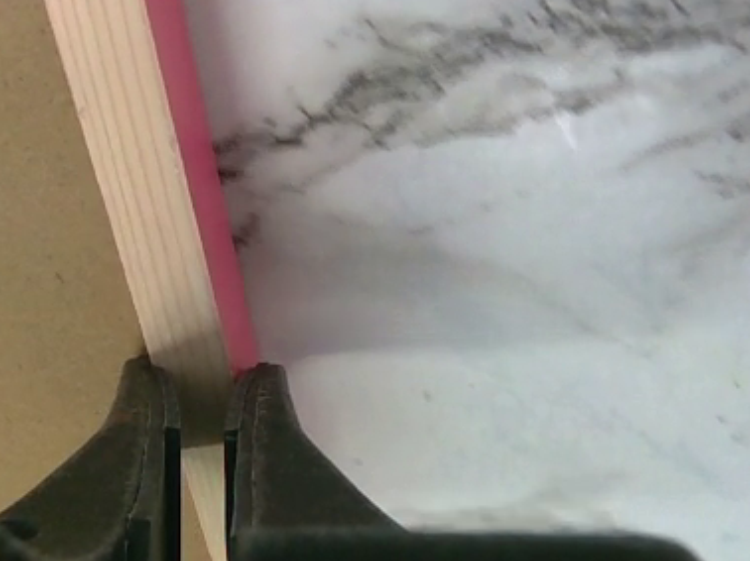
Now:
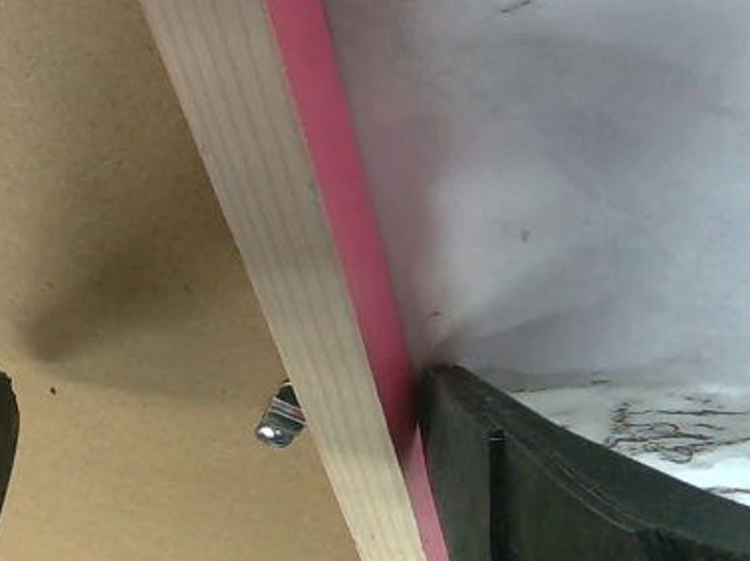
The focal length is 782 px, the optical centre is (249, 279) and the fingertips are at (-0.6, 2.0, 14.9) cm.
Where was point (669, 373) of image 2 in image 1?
[537, 508]
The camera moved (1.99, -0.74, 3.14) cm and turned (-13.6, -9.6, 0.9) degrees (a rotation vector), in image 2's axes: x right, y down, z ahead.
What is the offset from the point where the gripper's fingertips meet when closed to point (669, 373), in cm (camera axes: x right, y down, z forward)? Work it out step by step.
Match in image 1: (537, 508)
Lens distortion: small
Corrected for the turn = (537, 508) rotated by (13.6, 9.6, -0.9) degrees = (684, 320)
Parallax in y = 320 − 373 = -53 px
Pixels from centre = 320 − 279 = 41 px
Depth = (focal length × move down − pixels from centre × move ahead) ÷ parallax = (782 × (-0.74) − 41 × 3.14) ÷ (-53) = (-578.68 − 128.74) ÷ (-53) = -707.42 ÷ (-53) = 13.3 cm
Right of the camera = (x − centre x) × depth ÷ focal length = (669 − 249) × 13.3 ÷ 782 = 7.1 cm
Down from the camera = (y − centre y) × depth ÷ focal length = (373 − 279) × 13.3 ÷ 782 = 1.6 cm
Offset = (right, down, depth) − fingertips = (7.1, 1.6, 13.3) − (-0.6, 2.0, 14.9) = (7.7, -0.4, -1.6) cm
Between the fingers? no
